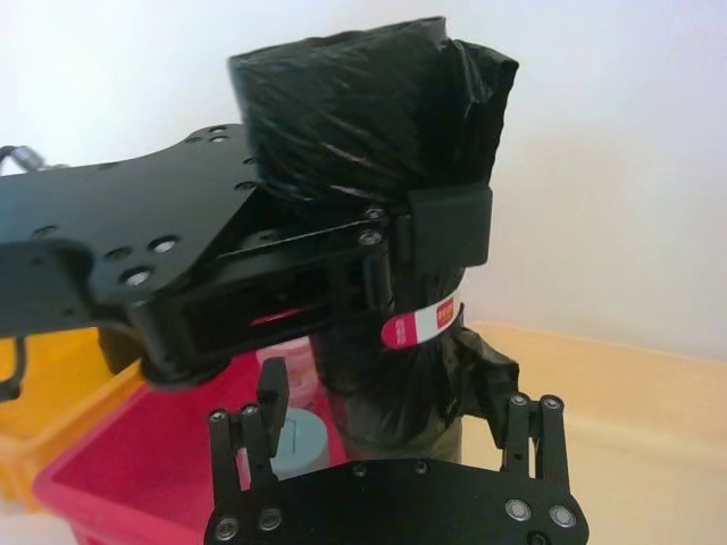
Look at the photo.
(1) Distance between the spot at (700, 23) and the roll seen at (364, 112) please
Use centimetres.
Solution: 31.6 centimetres
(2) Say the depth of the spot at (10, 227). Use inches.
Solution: 4.3 inches
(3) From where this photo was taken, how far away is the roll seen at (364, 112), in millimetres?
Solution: 102 millimetres
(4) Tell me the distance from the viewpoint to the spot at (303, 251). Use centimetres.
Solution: 10.0 centimetres
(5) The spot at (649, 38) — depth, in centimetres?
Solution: 30.4 centimetres
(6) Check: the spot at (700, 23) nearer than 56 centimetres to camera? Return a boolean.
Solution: true
